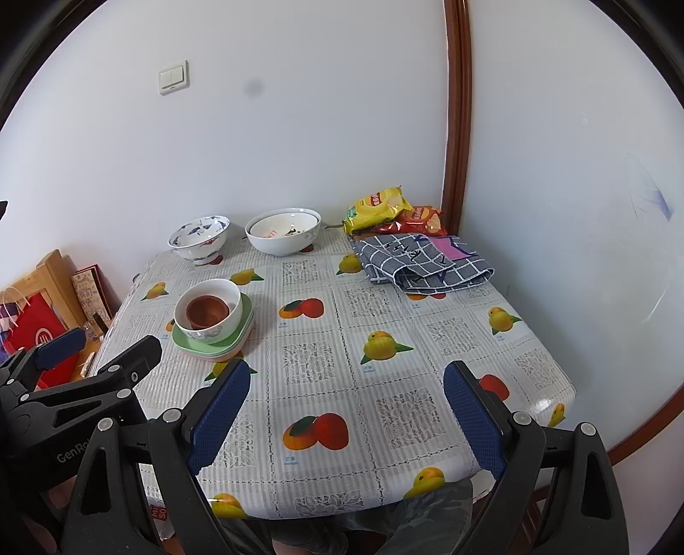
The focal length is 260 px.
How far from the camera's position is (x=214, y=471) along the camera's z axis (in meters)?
0.245

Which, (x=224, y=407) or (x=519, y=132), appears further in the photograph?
(x=519, y=132)

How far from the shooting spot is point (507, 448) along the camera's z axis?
62 mm

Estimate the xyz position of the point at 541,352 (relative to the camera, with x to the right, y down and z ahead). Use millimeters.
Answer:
(355, 113, 379)

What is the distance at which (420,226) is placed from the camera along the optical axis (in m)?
0.652

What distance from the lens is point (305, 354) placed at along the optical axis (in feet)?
1.323

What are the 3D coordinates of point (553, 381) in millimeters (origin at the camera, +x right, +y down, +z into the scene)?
(351, 154, 328)

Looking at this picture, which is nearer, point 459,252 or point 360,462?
point 360,462

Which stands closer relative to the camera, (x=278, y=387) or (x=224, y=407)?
(x=224, y=407)

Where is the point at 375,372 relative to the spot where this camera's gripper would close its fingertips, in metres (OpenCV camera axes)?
(0.041, 0.083, 0.246)

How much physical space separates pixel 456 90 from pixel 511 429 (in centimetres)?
85.9

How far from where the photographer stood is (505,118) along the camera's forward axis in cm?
48.1

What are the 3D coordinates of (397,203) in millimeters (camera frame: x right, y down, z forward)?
(127, -223, 638)

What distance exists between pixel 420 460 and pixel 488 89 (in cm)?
85.4

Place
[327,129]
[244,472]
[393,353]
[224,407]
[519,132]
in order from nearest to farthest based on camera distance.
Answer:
[224,407] < [244,472] < [393,353] < [519,132] < [327,129]

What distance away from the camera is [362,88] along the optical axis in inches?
22.40

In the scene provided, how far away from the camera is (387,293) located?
52.0cm

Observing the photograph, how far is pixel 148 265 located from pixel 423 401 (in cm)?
80.2

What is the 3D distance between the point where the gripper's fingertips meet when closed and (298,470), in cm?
22.9

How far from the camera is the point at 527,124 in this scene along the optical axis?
422mm

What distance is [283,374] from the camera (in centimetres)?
37.6

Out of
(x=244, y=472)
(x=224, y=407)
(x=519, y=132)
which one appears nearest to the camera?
(x=224, y=407)

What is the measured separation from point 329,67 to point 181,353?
0.762m

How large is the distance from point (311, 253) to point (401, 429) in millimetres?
472

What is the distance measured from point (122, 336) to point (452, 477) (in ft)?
2.167

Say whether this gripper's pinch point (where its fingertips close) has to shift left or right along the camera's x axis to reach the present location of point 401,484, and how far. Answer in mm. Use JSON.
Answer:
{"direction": "right", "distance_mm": 62}

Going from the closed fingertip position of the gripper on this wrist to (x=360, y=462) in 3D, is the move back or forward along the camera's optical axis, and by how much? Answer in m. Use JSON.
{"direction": "forward", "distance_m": 0.142}
